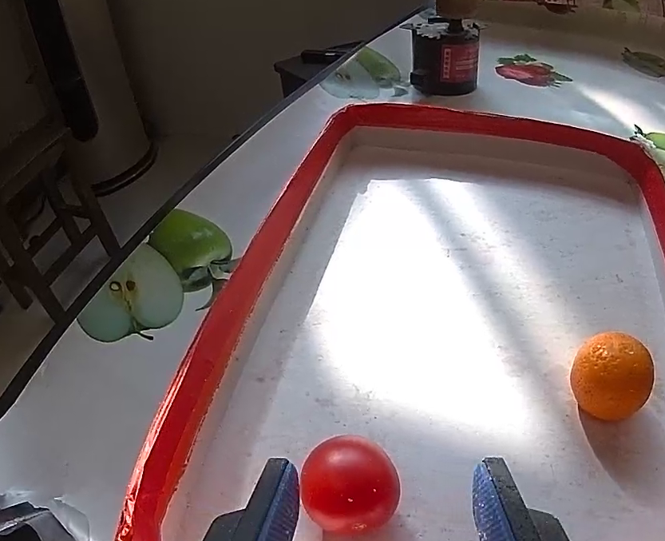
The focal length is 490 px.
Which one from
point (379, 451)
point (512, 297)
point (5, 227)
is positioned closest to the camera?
point (379, 451)

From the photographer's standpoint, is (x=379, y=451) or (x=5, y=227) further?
(x=5, y=227)

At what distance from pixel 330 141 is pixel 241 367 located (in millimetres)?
158

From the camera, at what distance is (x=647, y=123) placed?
0.35 meters

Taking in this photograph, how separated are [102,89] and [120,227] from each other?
22.03 inches

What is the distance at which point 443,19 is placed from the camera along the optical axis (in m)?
0.39

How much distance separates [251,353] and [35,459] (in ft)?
0.35

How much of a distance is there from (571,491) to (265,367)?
0.438 ft

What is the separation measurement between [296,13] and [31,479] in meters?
1.65

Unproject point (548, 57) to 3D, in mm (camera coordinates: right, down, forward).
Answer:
(226, -242, 467)

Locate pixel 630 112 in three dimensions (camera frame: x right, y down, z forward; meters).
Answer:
(0.258, -0.152, 0.367)

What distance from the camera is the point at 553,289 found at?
0.22 meters

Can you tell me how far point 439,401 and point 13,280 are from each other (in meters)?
1.62

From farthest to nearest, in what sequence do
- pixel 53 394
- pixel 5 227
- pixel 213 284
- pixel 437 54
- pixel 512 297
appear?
pixel 5 227 → pixel 437 54 → pixel 213 284 → pixel 512 297 → pixel 53 394

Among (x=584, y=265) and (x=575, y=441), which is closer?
(x=575, y=441)

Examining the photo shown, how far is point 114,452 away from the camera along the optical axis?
17.8 centimetres

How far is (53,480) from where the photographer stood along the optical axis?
0.17 m

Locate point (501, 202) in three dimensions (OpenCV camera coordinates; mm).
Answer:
(97, -42, 274)

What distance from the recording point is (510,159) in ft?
1.01

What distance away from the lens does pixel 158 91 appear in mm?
1926

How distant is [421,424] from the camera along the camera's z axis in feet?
0.59

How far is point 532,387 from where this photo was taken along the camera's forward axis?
0.606 feet

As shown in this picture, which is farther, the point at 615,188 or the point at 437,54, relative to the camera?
the point at 437,54
